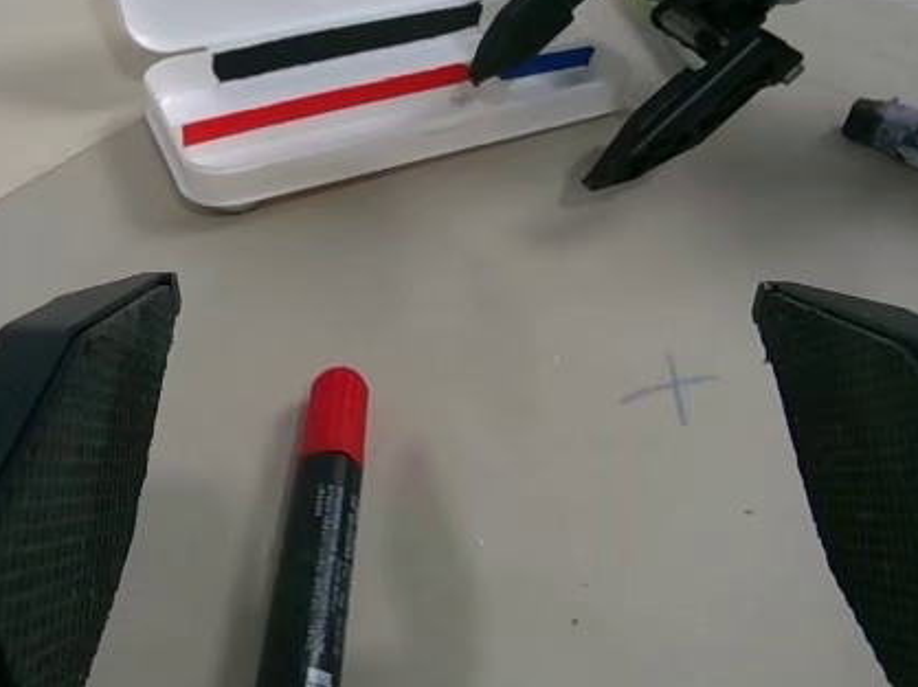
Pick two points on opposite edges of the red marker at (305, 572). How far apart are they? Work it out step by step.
Real span: about 1.6 cm
Endpoints: (278, 570), (350, 577)
Apparent span = sqrt((350 - 278)^2 + (577 - 570)^2) = 72 px
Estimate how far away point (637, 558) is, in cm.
20.3
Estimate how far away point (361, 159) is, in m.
0.294
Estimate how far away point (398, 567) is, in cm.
20.1
